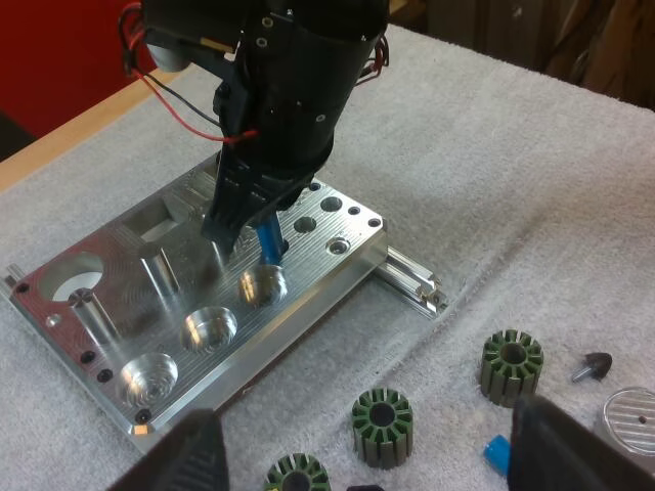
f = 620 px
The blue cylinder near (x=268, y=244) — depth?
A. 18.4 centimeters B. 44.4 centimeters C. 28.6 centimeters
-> B.
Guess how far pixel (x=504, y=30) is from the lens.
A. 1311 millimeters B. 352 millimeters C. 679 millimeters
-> A.
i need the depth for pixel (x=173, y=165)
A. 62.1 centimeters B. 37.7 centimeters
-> A.
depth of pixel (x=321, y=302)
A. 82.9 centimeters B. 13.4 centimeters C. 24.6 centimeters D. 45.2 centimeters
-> D.
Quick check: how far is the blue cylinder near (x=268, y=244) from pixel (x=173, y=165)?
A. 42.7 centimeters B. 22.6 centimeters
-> B.
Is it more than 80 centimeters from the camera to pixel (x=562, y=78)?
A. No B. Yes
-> B.
